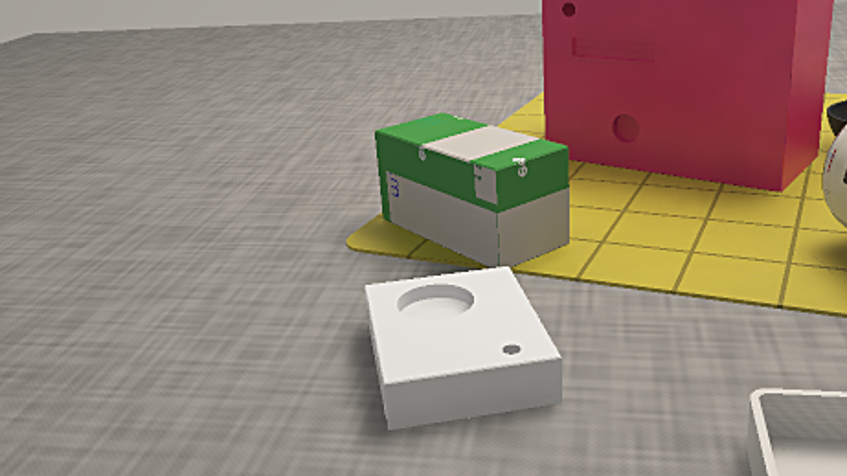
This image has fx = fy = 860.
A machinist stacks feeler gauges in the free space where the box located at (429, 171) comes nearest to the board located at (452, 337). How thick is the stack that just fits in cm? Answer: 2.7
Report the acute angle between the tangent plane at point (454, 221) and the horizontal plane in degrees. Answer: 90
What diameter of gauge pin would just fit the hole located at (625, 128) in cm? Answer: 1.7
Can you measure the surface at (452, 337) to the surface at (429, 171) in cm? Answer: 12.2
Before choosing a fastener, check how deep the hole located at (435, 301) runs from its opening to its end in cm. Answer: 0.6
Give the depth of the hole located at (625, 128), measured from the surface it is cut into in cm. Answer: 0.6
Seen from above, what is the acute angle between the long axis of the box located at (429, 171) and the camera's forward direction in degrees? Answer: 35
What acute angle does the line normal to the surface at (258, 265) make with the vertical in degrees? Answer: 0
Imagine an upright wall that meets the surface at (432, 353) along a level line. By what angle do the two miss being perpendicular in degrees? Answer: 0
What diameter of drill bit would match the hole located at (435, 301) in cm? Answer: 2.9
